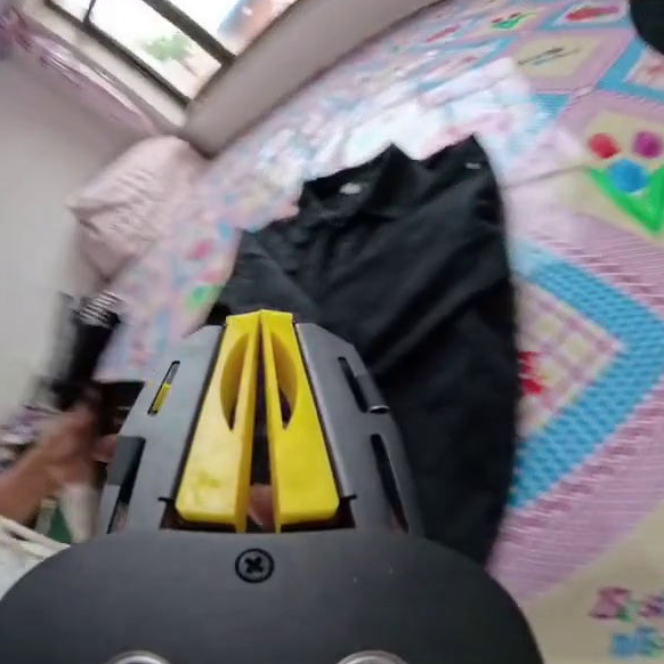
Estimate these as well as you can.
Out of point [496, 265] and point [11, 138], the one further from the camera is point [11, 138].
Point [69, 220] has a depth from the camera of 1.86 m.
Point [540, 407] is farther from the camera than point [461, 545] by 0.04 m.
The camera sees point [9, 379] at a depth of 1.61 m.
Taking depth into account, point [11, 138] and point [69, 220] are 0.91 m apart.
